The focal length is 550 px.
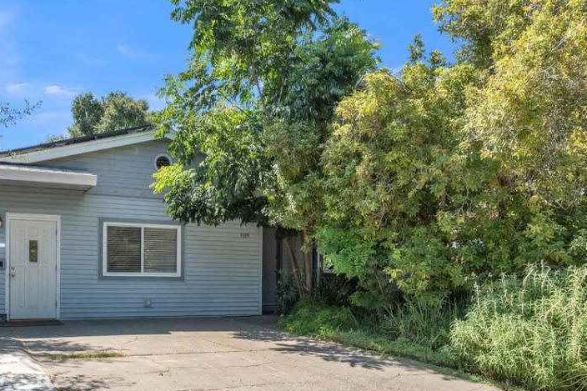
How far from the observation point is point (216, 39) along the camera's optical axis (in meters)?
10.8

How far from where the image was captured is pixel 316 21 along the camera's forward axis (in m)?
11.7

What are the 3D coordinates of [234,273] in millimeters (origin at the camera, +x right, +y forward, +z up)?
(-1482, 13139, -1932)

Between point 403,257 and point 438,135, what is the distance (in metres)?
1.82

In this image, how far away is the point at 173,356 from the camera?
6906 mm

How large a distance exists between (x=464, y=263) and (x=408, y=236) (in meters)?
0.85

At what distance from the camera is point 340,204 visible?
860 centimetres

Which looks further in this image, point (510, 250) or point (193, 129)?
point (193, 129)

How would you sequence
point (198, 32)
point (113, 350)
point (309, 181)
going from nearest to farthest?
1. point (113, 350)
2. point (309, 181)
3. point (198, 32)

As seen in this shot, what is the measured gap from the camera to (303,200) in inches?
356

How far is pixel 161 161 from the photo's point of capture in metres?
12.4

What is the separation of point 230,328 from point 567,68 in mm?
6601

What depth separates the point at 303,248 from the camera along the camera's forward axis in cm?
1027

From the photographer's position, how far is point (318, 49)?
972cm

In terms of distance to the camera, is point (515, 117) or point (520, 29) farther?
point (520, 29)

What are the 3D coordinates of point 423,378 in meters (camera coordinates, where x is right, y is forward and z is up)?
(1.48, 6.41, -2.15)

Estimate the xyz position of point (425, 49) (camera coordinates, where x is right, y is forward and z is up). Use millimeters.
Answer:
(2343, 11419, 2630)

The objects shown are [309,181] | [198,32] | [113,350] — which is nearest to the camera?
[113,350]

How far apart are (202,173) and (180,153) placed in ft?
3.40

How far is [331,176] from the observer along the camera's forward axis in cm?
875

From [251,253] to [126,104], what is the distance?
18804mm

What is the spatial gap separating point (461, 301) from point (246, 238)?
6.22 m
